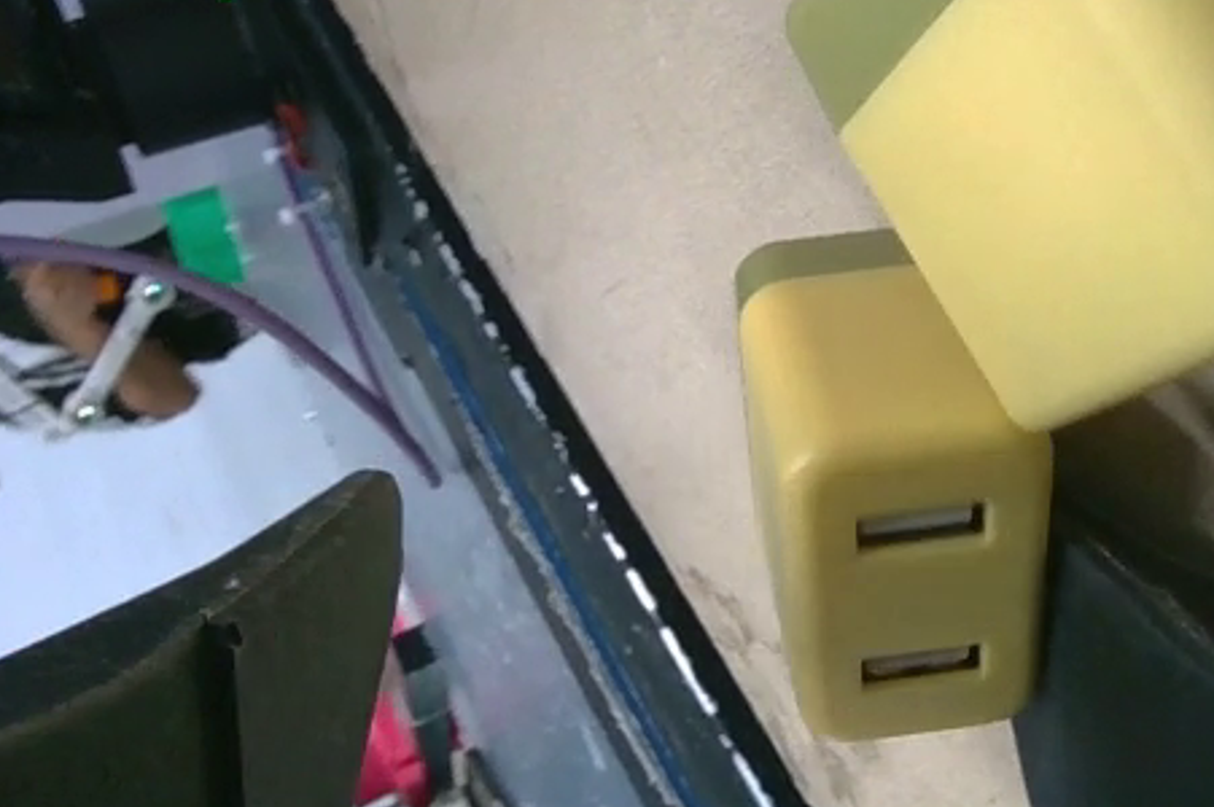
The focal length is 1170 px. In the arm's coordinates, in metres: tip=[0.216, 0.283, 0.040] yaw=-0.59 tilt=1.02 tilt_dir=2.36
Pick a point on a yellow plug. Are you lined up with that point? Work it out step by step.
Yellow plug: pixel (900, 474)
Spot straight below the gripper: (899, 389)
Error right in the picture: about 0.036 m
Error up in the picture: about 0.035 m (measured parallel to the ground, though from here the point appears below the landing spot)
Picture right, in the arm's axes = (cos(yaw), sin(yaw)) = (cos(-0.59), sin(-0.59)) = (0.831, -0.556)
Picture up, in the arm's axes = (-sin(yaw), cos(yaw)) = (0.556, 0.831)
Move = error right * picture right + error up * picture up = 0.036 * (0.831, -0.556) + 0.035 * (0.556, 0.831) = (0.049, 0.009) m
Goal = tip + move = (0.216, 0.283) + (0.049, 0.009) = (0.265, 0.292) m
Distance to move = sqrt(0.049^2 + 0.009^2) = 0.050 m
Lined up (within 0.02 m)? 0.050 >= 0.02, so no
